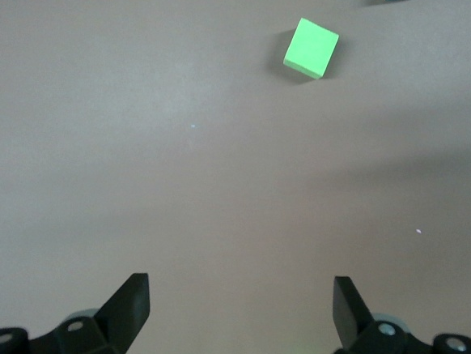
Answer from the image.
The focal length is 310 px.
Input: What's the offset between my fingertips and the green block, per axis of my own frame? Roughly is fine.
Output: Right: 8 cm, up: 22 cm, forward: 30 cm
